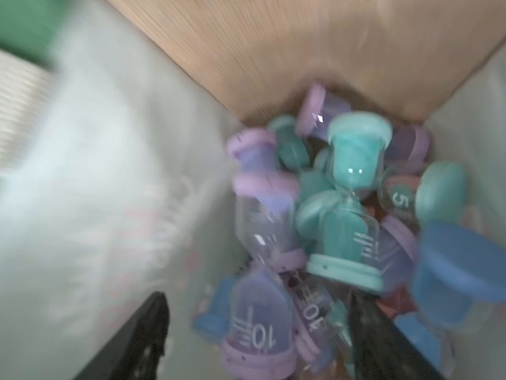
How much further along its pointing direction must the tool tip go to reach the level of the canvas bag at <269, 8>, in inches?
About 2.7 in along the axis.
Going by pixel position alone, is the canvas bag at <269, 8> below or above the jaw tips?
In the image, the canvas bag at <269, 8> is above the jaw tips.
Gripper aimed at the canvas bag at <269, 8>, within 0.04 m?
no
